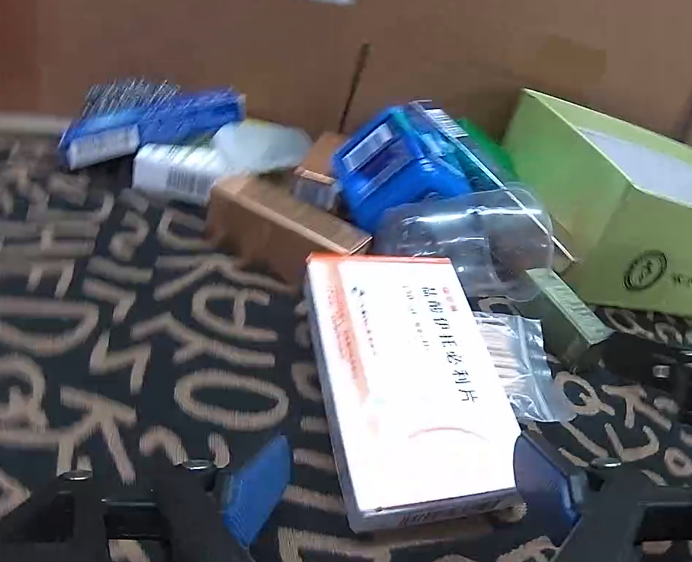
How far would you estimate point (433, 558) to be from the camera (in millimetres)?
160

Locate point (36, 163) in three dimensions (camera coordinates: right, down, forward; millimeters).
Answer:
(-191, -73, 289)

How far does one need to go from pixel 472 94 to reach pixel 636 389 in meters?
0.26

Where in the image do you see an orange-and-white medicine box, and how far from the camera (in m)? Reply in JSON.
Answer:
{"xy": [409, 384], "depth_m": 0.186}

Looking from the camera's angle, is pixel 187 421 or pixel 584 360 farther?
pixel 584 360

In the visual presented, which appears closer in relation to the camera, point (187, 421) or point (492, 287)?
point (187, 421)

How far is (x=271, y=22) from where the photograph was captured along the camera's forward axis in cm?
35.1

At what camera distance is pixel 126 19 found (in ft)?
1.08

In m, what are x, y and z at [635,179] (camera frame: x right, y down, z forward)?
(0.265, -0.098, 0.445)

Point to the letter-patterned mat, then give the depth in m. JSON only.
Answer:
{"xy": [9, 326], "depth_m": 0.190}

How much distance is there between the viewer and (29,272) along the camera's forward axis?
218 millimetres

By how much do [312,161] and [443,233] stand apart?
0.11 m

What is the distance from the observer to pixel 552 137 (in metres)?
0.35

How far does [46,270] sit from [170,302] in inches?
2.48

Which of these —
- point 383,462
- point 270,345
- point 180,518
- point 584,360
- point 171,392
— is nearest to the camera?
point 180,518

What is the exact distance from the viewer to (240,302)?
24.2 centimetres

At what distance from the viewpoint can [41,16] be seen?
0.31 meters

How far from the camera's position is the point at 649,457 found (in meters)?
0.22

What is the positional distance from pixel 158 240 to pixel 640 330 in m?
0.30
